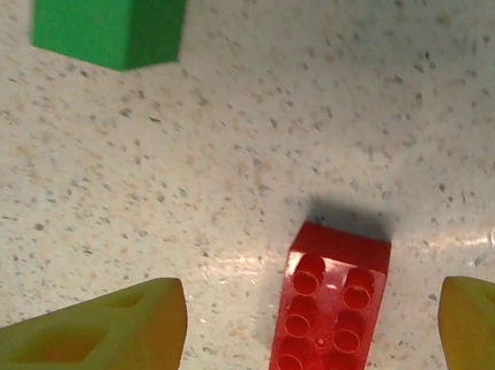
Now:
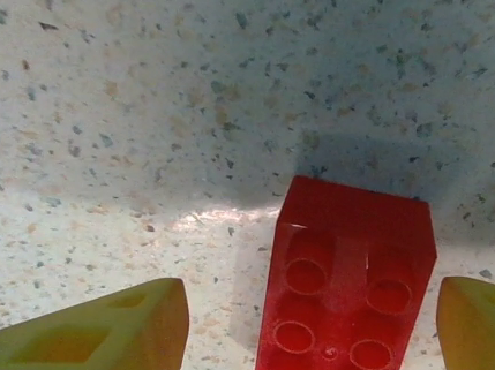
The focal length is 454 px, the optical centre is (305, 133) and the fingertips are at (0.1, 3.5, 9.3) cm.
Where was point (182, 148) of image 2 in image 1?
[231, 200]
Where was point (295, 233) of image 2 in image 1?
[300, 257]
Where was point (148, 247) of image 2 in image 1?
[202, 267]
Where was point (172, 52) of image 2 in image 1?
[229, 139]
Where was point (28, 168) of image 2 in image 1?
[128, 209]
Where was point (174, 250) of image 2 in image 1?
[221, 270]
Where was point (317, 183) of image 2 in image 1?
[318, 227]
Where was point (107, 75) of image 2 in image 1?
[188, 151]
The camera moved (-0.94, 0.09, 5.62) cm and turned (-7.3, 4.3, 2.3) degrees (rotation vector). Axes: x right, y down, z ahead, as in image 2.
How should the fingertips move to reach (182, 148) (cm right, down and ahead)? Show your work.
In image 1: (231, 200)
Lens distortion: small
Corrected for the turn = (231, 200) rotated by (7.3, -4.3, -2.3) degrees = (198, 146)
Shift in x = 198 - 182 = 16 px
Pixels from centre = 198 - 305 = -107 px
Depth = (focal length * move right - pixels from centre * move ahead) / shift = (454 * (-0.94) - (-107) * 5.62) / 16 = (-426.76 - (-601.34)) / 16 = 174.58 / 16 = 10.9 cm
Right of the camera = (x - centre x) * depth / focal length = (182 - 305) * 10.9 / 454 = -3.0 cm
Down from the camera = (y - centre y) * depth / focal length = (148 - 133) * 10.9 / 454 = 0.4 cm
From the fingertips = (right, down, depth) - fingertips = (-3.0, 0.4, 10.9) - (0.1, 3.5, 9.3) = (-3.1, -3.1, 1.6) cm
Is that point where the fingertips would close? no
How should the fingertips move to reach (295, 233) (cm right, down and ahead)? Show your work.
In image 1: (300, 257)
Lens distortion: small
Corrected for the turn = (300, 257) rotated by (7.3, -4.3, -2.3) degrees = (270, 198)
Shift in y = 198 - 233 = -35 px
Pixels from centre = 198 - 133 = 65 px
Depth = (focal length * move down - pixels from centre * move ahead) / shift = (454 * 0.09 - 65 * 5.62) / (-35) = (40.86 - 365.3) / (-35) = -324.44 / (-35) = 9.3 cm
Right of the camera = (x - centre x) * depth / focal length = (295 - 305) * 9.3 / 454 = -0.2 cm
Down from the camera = (y - centre y) * depth / focal length = (233 - 133) * 9.3 / 454 = 2.0 cm
From the fingertips = (right, down, depth) - fingertips = (-0.2, 2.0, 9.3) - (0.1, 3.5, 9.3) = (-0.3, -1.5, 0.0) cm
Is that point where the fingertips would close? maybe
